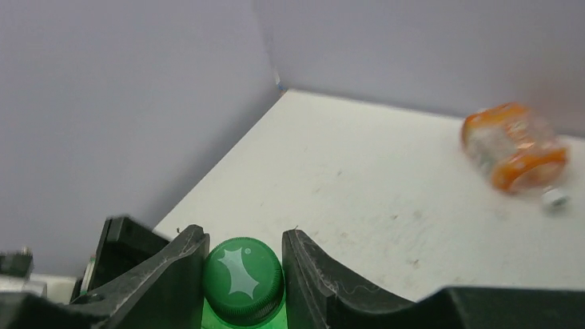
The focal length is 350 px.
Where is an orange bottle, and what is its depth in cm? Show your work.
Location: (519, 154)
Opposite edges: (484, 110), (561, 204)
Apparent size = sqrt((561 - 484)**2 + (204 - 110)**2) = 122 px
Actual size ~ 19.0 cm
Distance = focal length * actual size / apparent size = 350 * 19.0 / 122 = 54.5 cm
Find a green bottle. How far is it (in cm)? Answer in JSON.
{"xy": [236, 258], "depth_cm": 12.2}
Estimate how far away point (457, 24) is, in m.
0.592
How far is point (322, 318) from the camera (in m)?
0.070
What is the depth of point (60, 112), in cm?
61.8
